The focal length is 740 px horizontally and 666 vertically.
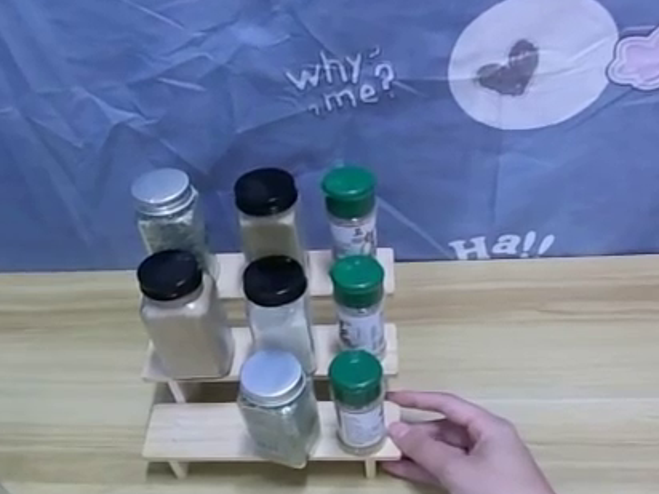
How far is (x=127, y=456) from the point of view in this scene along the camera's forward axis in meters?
0.591

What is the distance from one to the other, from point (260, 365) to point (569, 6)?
0.365m

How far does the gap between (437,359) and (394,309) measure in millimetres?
77

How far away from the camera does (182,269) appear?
50.3 centimetres

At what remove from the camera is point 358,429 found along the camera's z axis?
0.508m

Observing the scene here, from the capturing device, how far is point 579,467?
563mm

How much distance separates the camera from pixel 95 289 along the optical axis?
756mm

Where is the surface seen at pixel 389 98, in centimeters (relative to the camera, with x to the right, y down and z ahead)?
(4.9, -13.4, 63.2)

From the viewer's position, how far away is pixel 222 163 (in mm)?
676

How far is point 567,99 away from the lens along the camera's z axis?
63.2 centimetres

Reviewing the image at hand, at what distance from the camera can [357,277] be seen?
1.667 feet

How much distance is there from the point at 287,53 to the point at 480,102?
16.5cm

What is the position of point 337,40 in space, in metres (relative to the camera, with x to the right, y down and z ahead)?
(0.005, -0.177, 0.598)

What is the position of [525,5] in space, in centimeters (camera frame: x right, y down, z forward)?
(14.2, -19.3, 57.1)

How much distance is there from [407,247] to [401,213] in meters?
0.045

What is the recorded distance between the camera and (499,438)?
51.6cm
